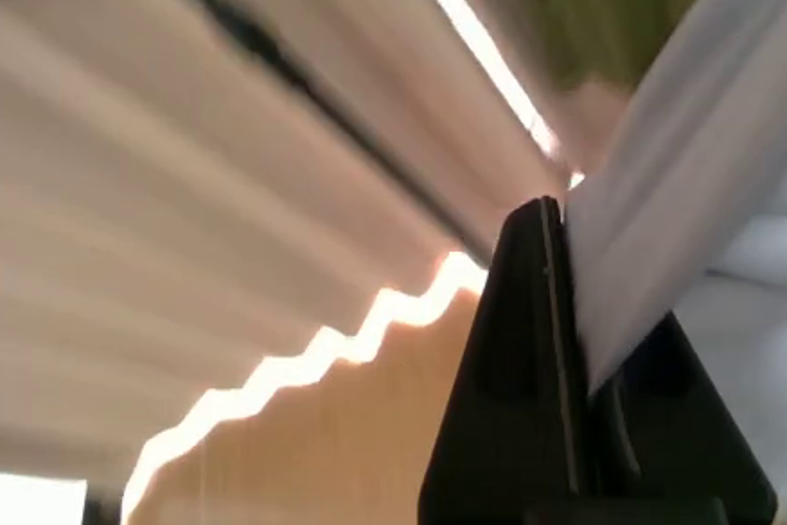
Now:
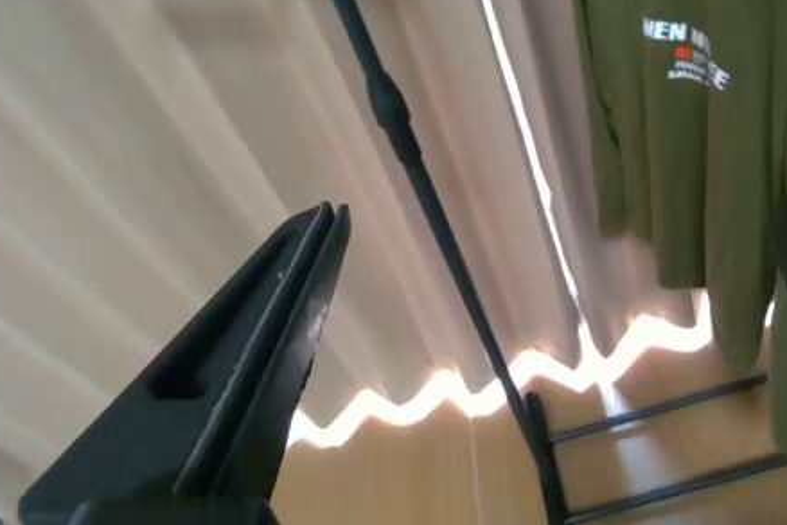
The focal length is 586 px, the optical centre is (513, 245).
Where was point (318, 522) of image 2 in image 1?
[374, 431]
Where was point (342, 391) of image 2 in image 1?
[354, 310]
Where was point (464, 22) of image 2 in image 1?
out of view
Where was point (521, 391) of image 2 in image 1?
hidden
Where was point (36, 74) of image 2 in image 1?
out of view
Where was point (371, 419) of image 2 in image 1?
[392, 326]
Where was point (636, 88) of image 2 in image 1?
out of view
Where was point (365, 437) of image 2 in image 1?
[393, 344]
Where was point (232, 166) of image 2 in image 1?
[131, 132]
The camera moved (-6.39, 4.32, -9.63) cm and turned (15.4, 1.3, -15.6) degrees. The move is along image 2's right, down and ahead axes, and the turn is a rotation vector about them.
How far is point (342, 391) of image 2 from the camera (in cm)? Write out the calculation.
In image 1: (354, 310)
Lens distortion: small
With the camera's turn undone = (354, 310) rotated by (-15.4, -1.3, 15.6) degrees = (295, 426)
Shift in x = 295 − 342 = -47 px
Pixels from centre = 295 − 513 = -218 px
Depth = (focal length × move right − pixels from centre × move ahead) ÷ shift = (586 × (-6.39) − (-218) × (-9.63)) ÷ (-47) = (-3744.54 − 2099.34) ÷ (-47) = -5843.88 ÷ (-47) = 124.3 cm
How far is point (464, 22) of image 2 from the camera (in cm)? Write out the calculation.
In image 1: out of view, so can't triangulate
Estimated depth ≈ 76.2 cm
